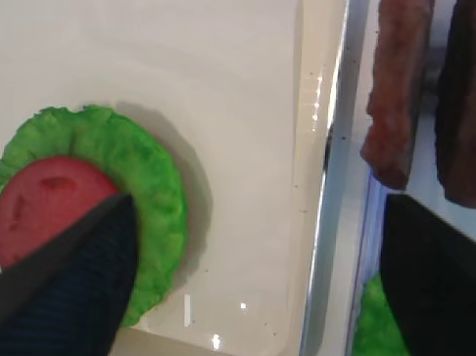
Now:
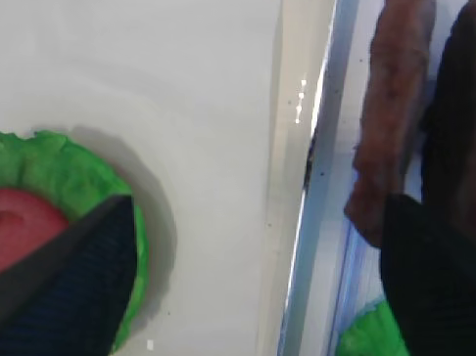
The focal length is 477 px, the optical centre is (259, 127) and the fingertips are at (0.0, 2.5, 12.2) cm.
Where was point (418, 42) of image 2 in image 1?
[420, 0]
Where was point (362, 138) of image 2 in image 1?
[374, 85]
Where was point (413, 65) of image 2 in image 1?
[416, 19]
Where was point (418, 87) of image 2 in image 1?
[421, 39]
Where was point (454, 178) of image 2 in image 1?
[458, 119]
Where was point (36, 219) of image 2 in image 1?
[87, 183]
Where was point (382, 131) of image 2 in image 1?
[391, 77]
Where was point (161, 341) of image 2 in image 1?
[198, 296]
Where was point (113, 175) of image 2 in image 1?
[153, 142]
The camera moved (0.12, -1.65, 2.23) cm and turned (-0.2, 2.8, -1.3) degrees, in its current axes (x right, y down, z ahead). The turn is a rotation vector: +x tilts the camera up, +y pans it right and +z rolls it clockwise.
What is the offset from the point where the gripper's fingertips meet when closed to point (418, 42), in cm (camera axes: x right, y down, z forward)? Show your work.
Match in image 1: (420, 0)
Lens distortion: small
With the camera's turn undone = (420, 0) rotated by (0.2, -2.8, 1.3) degrees = (397, 4)
Shift in y = 4 − 42 = -38 px
Pixels from centre = 4 − 127 = -123 px
Depth = (focal length × move down − pixels from centre × move ahead) ÷ shift = (477 × (-1.65) − (-123) × 2.23) ÷ (-38) = (-787.05 − (-274.29)) ÷ (-38) = -512.76 ÷ (-38) = 13.5 cm
Right of the camera = (x − centre x) × depth ÷ focal length = (418 − 259) × 13.5 ÷ 477 = 4.5 cm
Down from the camera = (y − centre y) × depth ÷ focal length = (42 − 127) × 13.5 ÷ 477 = -2.4 cm
Offset = (right, down, depth) − fingertips = (4.5, -2.4, 13.5) − (0.0, 2.5, 12.2) = (4.5, -4.9, 1.3) cm
Is that point where the fingertips would close? no
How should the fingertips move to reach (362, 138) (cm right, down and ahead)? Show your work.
Match in image 1: (374, 85)
Lens distortion: small
With the camera's turn undone = (374, 85) rotated by (0.2, -2.8, 1.3) degrees = (351, 86)
Shift in y = 86 − 138 = -52 px
Pixels from centre = 86 − 127 = -41 px
Depth = (focal length × move down − pixels from centre × move ahead) ÷ shift = (477 × (-1.65) − (-41) × 2.23) ÷ (-52) = (-787.05 − (-91.43)) ÷ (-52) = -695.62 ÷ (-52) = 13.4 cm
Right of the camera = (x − centre x) × depth ÷ focal length = (362 − 259) × 13.4 ÷ 477 = 2.9 cm
Down from the camera = (y − centre y) × depth ÷ focal length = (138 − 127) × 13.4 ÷ 477 = 0.3 cm
Offset = (right, down, depth) − fingertips = (2.9, 0.3, 13.4) − (0.0, 2.5, 12.2) = (2.9, -2.2, 1.2) cm
Is that point where the fingertips would close? no
